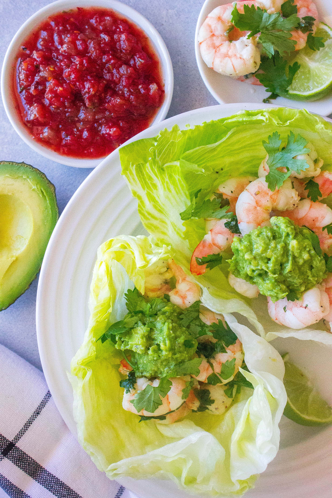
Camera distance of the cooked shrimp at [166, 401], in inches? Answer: 12.7
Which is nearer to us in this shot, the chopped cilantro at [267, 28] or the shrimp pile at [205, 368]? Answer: shrimp pile
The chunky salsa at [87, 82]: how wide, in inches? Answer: 4.6
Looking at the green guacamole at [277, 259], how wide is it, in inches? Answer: 2.2
